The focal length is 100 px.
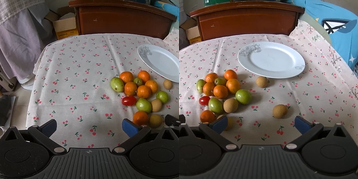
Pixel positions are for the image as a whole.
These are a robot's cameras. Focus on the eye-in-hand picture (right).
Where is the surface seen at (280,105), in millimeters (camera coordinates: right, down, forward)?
(22, 30, 188)

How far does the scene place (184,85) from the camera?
0.22m

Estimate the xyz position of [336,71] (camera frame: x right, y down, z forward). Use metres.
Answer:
(0.206, -0.056, 0.255)

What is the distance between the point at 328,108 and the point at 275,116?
13.9 cm

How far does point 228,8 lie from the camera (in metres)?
0.29

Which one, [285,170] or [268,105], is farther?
[268,105]

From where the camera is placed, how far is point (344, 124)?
0.626ft

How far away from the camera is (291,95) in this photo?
233 mm

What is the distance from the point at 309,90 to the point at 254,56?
19.2cm

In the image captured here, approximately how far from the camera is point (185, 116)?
167 millimetres

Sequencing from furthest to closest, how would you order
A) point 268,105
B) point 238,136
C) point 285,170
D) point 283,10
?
1. point 283,10
2. point 268,105
3. point 238,136
4. point 285,170

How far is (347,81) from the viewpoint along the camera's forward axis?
231 mm

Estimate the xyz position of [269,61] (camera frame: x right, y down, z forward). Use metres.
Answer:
(0.005, -0.085, 0.300)

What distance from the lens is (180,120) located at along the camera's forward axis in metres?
0.11

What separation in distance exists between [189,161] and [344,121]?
29.0 cm

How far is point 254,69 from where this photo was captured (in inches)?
10.03

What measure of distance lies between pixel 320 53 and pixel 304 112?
224 millimetres

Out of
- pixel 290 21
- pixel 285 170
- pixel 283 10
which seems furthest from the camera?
pixel 290 21

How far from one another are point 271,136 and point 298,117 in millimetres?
74

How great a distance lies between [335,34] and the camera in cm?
22.4

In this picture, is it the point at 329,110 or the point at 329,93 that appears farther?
the point at 329,93

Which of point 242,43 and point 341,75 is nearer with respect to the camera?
point 341,75

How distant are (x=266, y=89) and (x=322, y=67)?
0.21m
